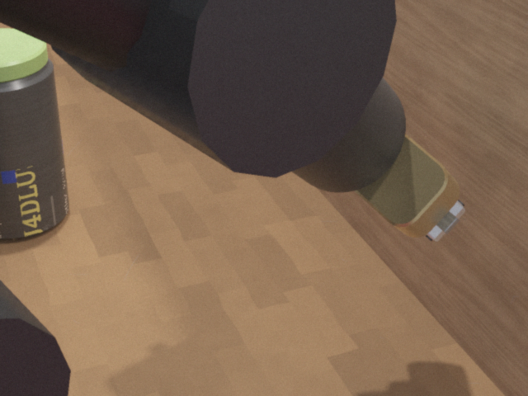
Depth check: which is nearer the camera, pixel [28, 36] or pixel [477, 372]?
pixel [477, 372]
Is distance camera to pixel [172, 382] smaller than 100 centimetres?
Yes.
What is the true 3D distance from pixel [123, 181] to pixel [63, 115]? Give it in cm. Round it.
16
